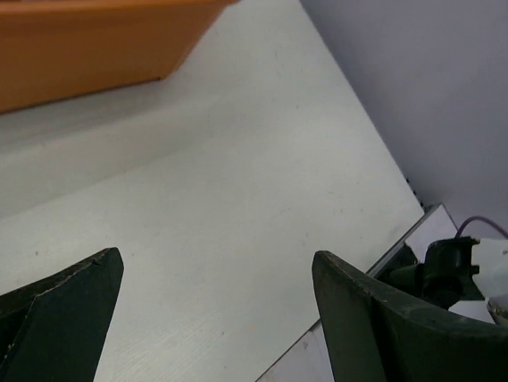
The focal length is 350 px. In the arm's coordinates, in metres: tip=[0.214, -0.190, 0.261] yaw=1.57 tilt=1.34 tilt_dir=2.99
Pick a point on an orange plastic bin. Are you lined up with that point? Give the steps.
Orange plastic bin: pixel (19, 54)
Where the gripper would land if lowered vertically: (93, 320)
Error right in the picture ≈ -0.109 m
Error up in the picture ≈ 0.183 m
Picture right, in the arm's axes = (cos(yaw), sin(yaw)) = (cos(1.57), sin(1.57)) = (0.001, 1.000)
Picture up, in the arm's axes = (-sin(yaw), cos(yaw)) = (-1.000, 0.001)
Move = error right * picture right + error up * picture up = -0.109 * (0.001, 1.000) + 0.183 * (-1.000, 0.001) = (-0.183, -0.109) m
Target = tip + move = (0.214, -0.190) + (-0.183, -0.109) = (0.031, -0.299) m
Length of the move = sqrt((-0.183)^2 + (-0.109)^2) = 0.213 m
Lined up (within 0.02 m)? 0.213 >= 0.02, so no
